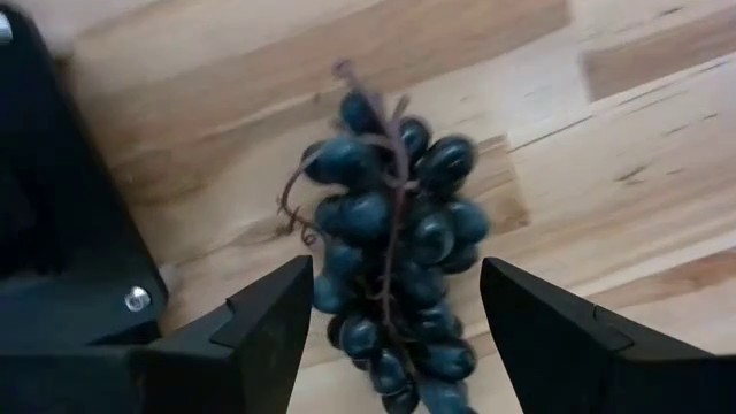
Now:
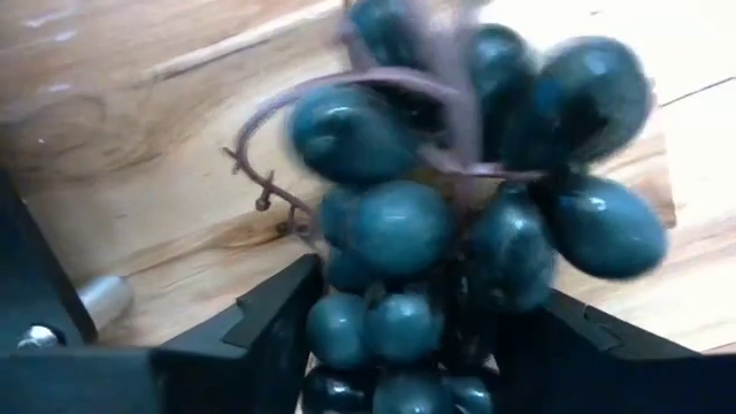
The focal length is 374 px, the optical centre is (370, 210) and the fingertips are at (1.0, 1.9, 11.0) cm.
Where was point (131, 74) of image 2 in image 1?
[188, 137]
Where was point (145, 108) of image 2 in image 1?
[194, 158]
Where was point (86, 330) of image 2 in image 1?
[164, 292]
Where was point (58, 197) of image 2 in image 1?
[140, 213]
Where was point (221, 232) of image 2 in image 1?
[240, 235]
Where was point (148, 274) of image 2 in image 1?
[194, 262]
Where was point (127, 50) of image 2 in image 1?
[186, 123]
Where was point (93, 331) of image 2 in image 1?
[167, 293]
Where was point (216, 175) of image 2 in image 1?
[237, 198]
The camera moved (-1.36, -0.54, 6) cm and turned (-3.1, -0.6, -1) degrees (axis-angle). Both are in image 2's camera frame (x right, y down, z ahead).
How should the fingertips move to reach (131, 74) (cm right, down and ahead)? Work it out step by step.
Match in image 1: (188, 137)
Lens distortion: small
With the camera's turn undone = (188, 137) rotated by (3.1, 0.6, 1) degrees = (192, 113)
Parallax in x = 192 - 131 = 61 px
Pixels from centre = 192 - 370 = -178 px
Depth = (focal length * move right - pixels from centre * move ahead) / parallax = (374 * (-1.36) - (-178) * 6) / 61 = (-508.64 - (-1068)) / 61 = 559.36 / 61 = 9.2 cm
Right of the camera = (x - centre x) * depth / focal length = (131 - 370) * 9.2 / 374 = -5.9 cm
Down from the camera = (y - centre y) * depth / focal length = (74 - 210) * 9.2 / 374 = -3.3 cm
From the fingertips = (right, down, depth) - fingertips = (-5.9, -3.3, 9.2) - (1.0, 1.9, 11.0) = (-6.9, -5.2, -1.8) cm
Between the fingers? no
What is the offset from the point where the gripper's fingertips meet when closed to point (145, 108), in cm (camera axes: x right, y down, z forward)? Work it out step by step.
Match in image 1: (194, 158)
Lens distortion: small
With the camera's turn undone = (194, 158) rotated by (3.1, 0.6, 1) degrees = (198, 134)
Parallax in x = 198 - 145 = 53 px
Pixels from centre = 198 - 370 = -172 px
Depth = (focal length * move right - pixels from centre * move ahead) / parallax = (374 * (-1.36) - (-172) * 6) / 53 = (-508.64 - (-1032)) / 53 = 523.36 / 53 = 9.9 cm
Right of the camera = (x - centre x) * depth / focal length = (145 - 370) * 9.9 / 374 = -6.0 cm
Down from the camera = (y - centre y) * depth / focal length = (108 - 210) * 9.9 / 374 = -2.7 cm
From the fingertips = (right, down, depth) - fingertips = (-6.0, -2.7, 9.9) - (1.0, 1.9, 11.0) = (-7.0, -4.6, -1.1) cm
Between the fingers? no
